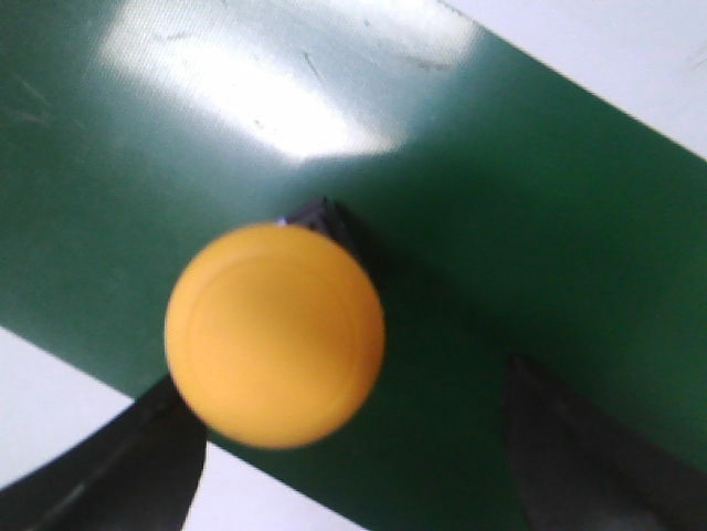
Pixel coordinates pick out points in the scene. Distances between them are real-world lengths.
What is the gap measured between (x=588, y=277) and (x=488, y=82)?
0.215 feet

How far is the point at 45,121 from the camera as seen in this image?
0.536ft

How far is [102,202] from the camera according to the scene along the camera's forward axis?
166mm

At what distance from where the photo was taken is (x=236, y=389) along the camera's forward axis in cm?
8.1

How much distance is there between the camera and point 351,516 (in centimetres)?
17.7

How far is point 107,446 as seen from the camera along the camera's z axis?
0.265ft

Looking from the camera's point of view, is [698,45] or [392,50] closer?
[392,50]

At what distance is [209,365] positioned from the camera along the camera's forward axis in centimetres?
8.1

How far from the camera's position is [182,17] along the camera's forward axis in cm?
15.9

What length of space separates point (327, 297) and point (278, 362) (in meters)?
0.012

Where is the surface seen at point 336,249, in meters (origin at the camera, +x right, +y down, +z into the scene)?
(-0.002, -0.001, 0.090)

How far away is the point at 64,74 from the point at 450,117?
0.114 m

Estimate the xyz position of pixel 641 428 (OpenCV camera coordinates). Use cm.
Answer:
(9.1, 5.5, 17.1)

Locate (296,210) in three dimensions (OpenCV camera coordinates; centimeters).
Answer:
(-1.6, -1.2, 16.2)

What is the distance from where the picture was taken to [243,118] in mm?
162

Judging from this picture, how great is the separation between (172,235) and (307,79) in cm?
6.2

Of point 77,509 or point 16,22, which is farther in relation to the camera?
point 16,22

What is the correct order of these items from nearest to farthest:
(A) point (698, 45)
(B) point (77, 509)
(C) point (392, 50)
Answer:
(B) point (77, 509)
(C) point (392, 50)
(A) point (698, 45)

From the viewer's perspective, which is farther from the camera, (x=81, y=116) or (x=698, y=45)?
(x=698, y=45)

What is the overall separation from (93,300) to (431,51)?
127 mm

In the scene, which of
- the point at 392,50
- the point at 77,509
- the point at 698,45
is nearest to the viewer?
the point at 77,509

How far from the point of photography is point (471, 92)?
0.159 meters

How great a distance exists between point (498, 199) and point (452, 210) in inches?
0.56
